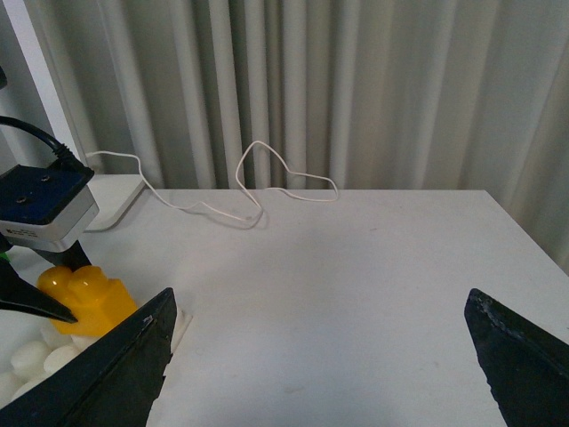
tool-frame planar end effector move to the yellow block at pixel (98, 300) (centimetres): 15.3 to the left / 12.2 down
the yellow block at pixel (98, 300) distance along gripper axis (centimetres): 12.8
